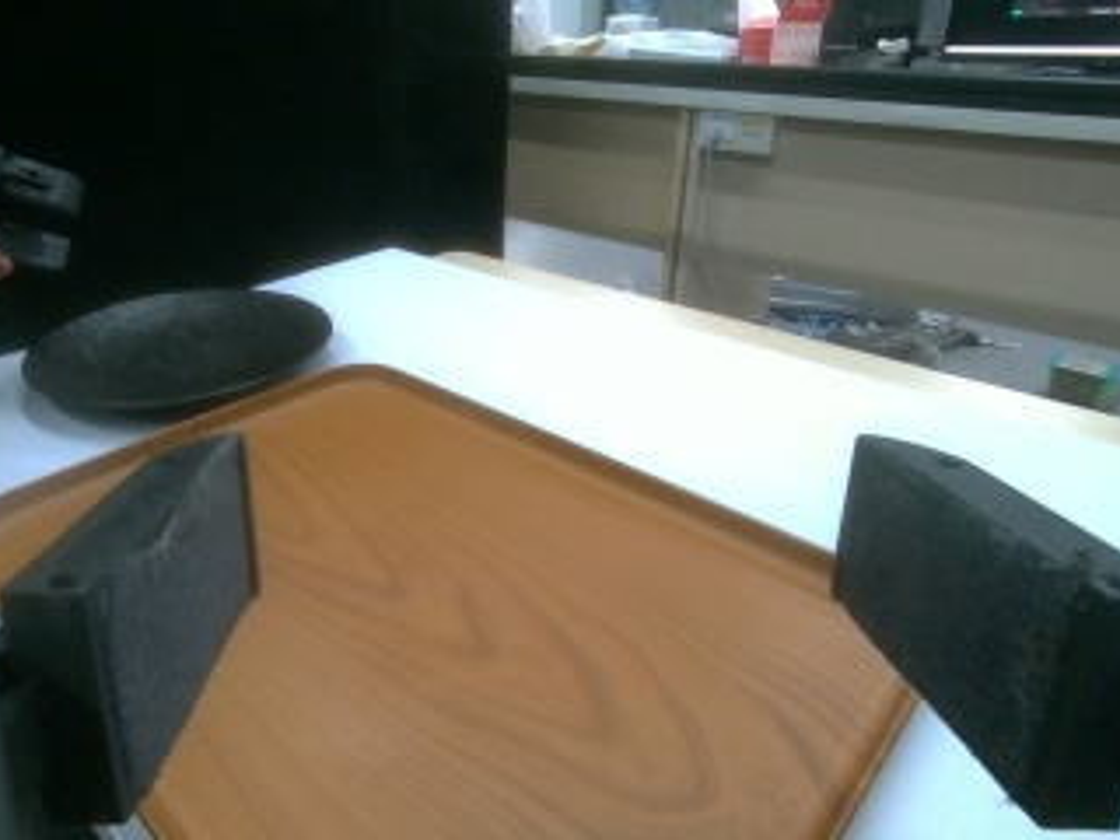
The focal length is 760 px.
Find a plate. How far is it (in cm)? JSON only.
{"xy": [173, 351], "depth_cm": 54.9}
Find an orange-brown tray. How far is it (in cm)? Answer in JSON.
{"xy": [544, 656], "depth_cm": 29.2}
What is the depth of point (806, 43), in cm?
133.0
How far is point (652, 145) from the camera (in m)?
1.355
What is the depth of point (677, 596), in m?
0.323
